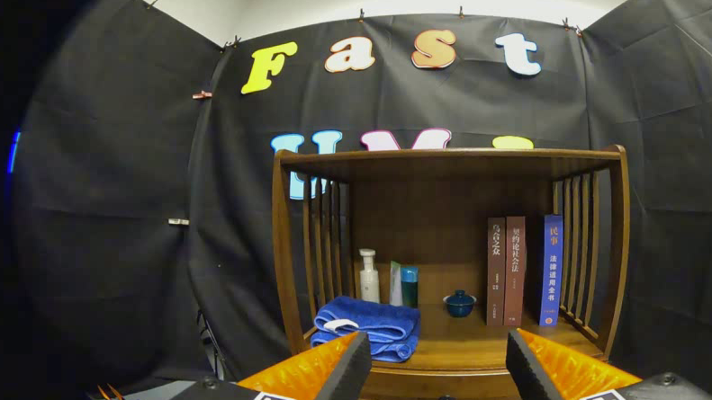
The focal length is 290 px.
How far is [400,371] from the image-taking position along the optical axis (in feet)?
1.297

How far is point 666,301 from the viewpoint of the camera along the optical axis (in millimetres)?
465

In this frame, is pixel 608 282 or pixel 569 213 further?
pixel 569 213

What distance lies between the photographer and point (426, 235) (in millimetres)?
736

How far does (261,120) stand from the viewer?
1.283 meters

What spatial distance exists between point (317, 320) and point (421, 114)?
37.83 inches

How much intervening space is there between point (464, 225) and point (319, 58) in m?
1.124

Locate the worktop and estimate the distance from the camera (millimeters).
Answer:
(473, 347), 439 millimeters

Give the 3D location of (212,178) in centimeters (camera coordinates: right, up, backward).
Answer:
(-70.5, 12.4, -130.6)

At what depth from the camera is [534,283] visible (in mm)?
567

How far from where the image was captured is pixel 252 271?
1.240 meters

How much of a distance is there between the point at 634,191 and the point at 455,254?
73.8cm

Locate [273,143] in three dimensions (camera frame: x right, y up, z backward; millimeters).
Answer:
(-378, 282, -1256)

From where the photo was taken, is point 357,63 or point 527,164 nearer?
point 527,164

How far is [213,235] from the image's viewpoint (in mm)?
1265

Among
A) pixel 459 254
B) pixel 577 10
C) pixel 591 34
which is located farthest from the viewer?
pixel 577 10

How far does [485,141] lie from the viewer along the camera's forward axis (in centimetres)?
105.1

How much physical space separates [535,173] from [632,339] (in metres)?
0.845
